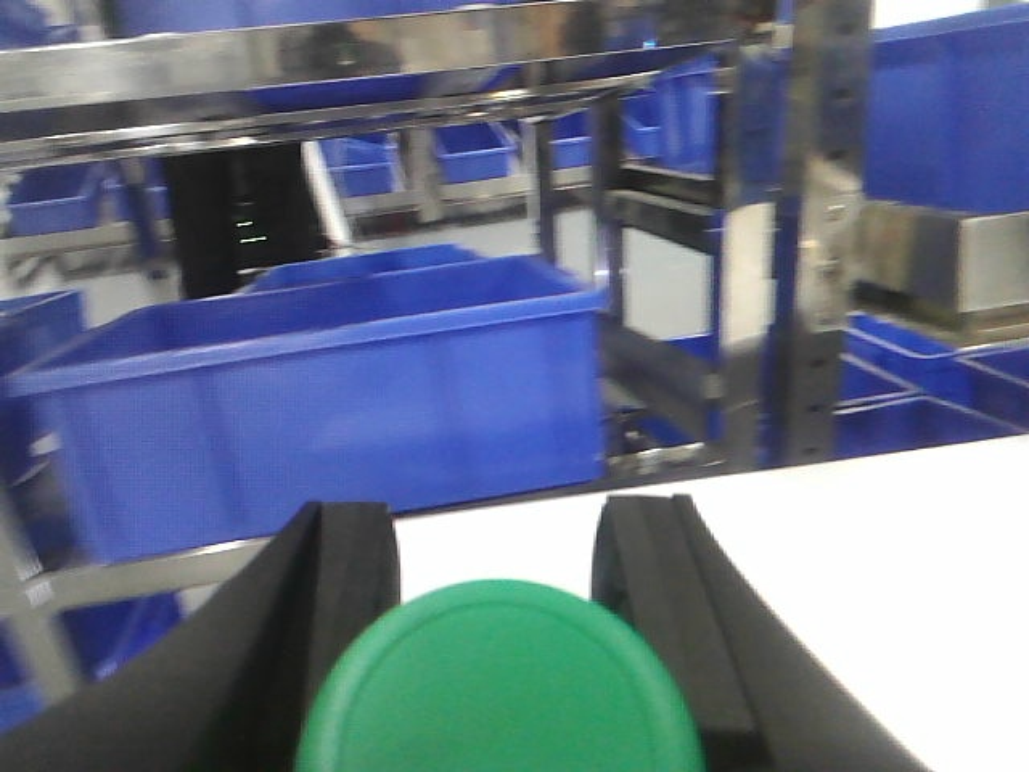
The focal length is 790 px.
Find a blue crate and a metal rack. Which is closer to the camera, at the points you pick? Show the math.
Blue crate: at (409, 390), depth ≈ 64.2 cm
Metal rack: at (163, 95), depth ≈ 52.1 cm
Depths: 52.1 < 64.2
Closer: metal rack
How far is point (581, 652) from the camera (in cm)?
7.8
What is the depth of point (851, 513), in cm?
56.1
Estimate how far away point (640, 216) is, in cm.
111.9
